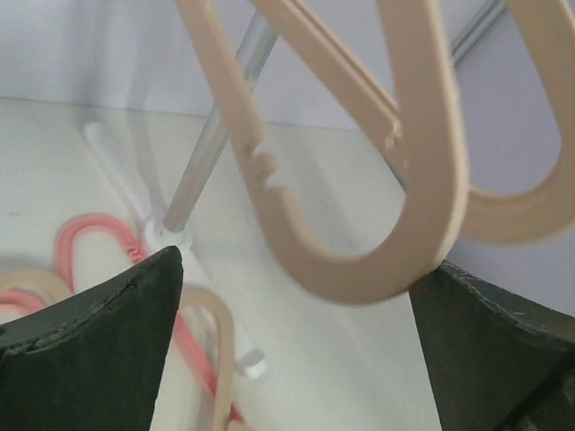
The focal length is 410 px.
Moving straight along its axis, the tool tip reaches the level of the beige hook @ (x=27, y=277) after 11.6 cm.
